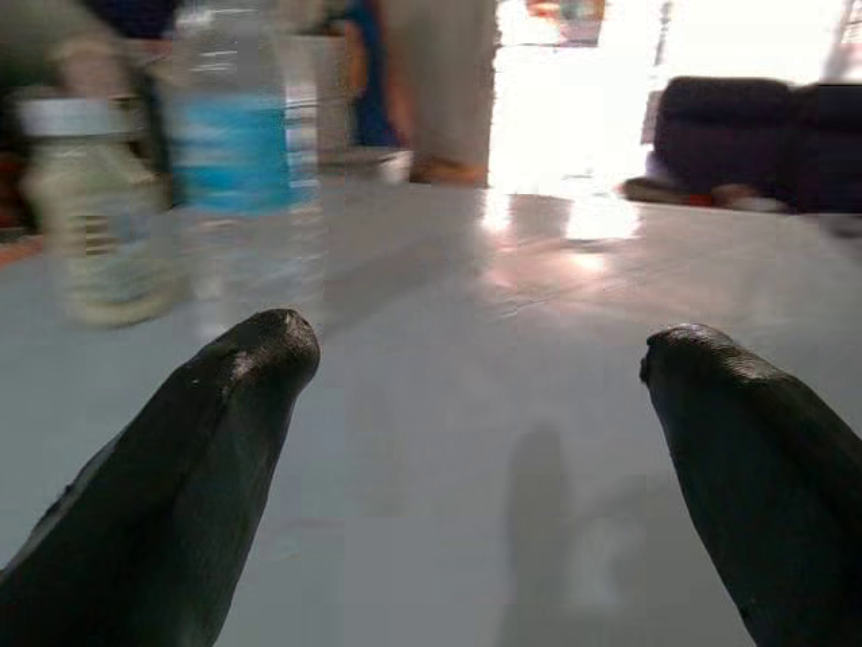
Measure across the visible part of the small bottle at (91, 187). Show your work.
Real span ≈ 13.5 cm
Endpoints: (63, 99), (136, 322)
Span in the image = √((136 - 63)² + (322 - 99)²) = 235 px
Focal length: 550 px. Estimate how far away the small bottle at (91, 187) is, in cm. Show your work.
Distance from the camera = focal length × real span / span in the image = 550 × 13.5 / 235 = 31.6 cm
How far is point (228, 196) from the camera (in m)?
0.272
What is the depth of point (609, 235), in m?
0.586
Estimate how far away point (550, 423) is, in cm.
26.4
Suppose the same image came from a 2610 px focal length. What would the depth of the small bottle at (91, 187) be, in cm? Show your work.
Distance from the camera = focal length × real span / span in the image = 2610 × 13.5 / 235 = 149.9 cm
